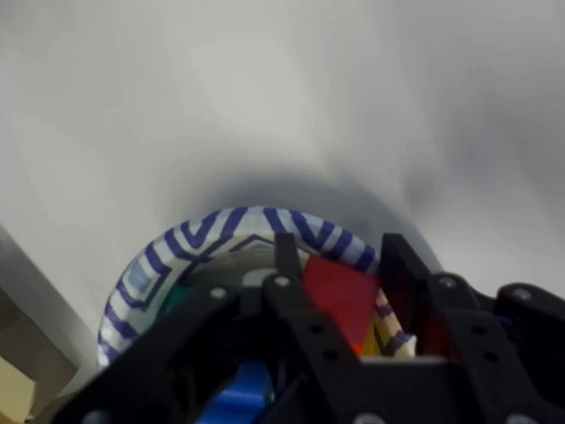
the surface at <13, 293>/the white plate seen at <253, 223> farther from lens - the surface at <13, 293>
farther from lens, the surface at <126, 71> or the surface at <541, 169> - the surface at <126, 71>
range to the surface at <23, 291> - 29.8 cm
the surface at <534, 40> depth value - 15.2 cm
nearer to lens (the surface at <38, 79> / the surface at <143, 363>) - the surface at <143, 363>
